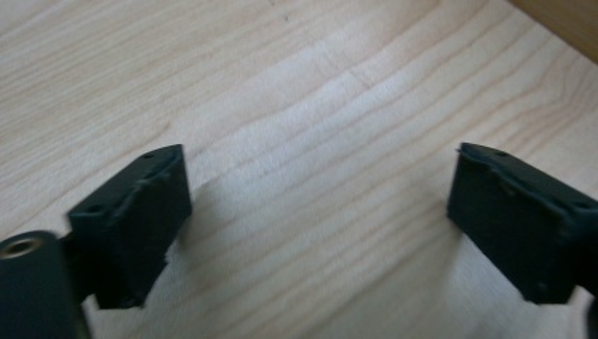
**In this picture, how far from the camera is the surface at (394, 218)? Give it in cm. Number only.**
10

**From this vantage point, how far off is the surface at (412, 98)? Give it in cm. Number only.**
11

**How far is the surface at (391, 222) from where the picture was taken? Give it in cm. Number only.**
10

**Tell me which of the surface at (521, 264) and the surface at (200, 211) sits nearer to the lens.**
surface at (521, 264)

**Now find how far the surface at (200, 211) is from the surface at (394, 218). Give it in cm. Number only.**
6

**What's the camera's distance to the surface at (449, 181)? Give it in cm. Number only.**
10

